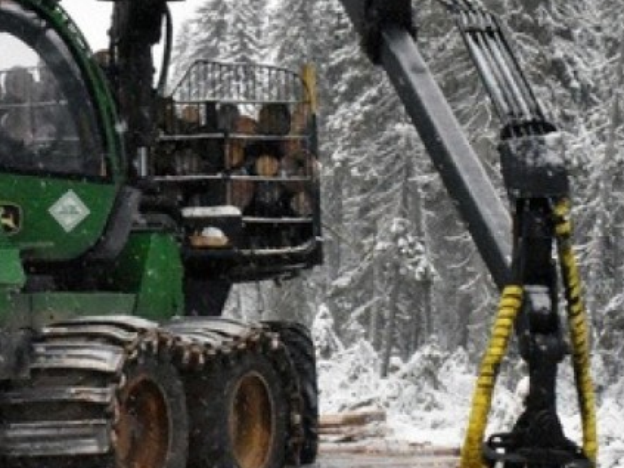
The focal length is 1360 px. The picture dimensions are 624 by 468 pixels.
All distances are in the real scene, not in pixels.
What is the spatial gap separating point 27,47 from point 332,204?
3670 centimetres

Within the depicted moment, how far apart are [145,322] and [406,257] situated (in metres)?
23.0

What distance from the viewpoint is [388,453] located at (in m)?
13.8

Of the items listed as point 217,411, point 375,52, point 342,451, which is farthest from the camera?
point 342,451

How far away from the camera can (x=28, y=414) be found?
24.6ft

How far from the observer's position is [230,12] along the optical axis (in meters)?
53.1

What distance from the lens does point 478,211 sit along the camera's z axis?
6227 mm

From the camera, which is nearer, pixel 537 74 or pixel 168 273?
pixel 168 273

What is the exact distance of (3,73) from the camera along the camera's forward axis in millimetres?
8923

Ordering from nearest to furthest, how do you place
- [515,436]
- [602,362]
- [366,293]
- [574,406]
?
1. [515,436]
2. [574,406]
3. [602,362]
4. [366,293]

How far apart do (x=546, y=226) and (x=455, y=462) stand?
24.5 ft

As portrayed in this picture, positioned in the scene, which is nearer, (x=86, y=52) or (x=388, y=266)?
(x=86, y=52)

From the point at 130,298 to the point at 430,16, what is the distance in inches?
720

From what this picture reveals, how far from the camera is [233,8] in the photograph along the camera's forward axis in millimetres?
52880

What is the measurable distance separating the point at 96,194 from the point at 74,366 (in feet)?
7.09

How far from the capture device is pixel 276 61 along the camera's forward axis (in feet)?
150

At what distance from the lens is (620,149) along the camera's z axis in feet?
92.1

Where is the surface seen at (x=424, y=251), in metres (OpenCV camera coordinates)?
(2.52, 0.40, 31.18)

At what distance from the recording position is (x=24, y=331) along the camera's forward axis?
7.56m

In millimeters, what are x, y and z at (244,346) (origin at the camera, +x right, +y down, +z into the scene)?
(-473, 777, 9435)

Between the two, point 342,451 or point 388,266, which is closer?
point 342,451

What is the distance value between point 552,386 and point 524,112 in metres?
1.18

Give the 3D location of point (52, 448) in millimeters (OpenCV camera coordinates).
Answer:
(-1424, 1175, 7389)
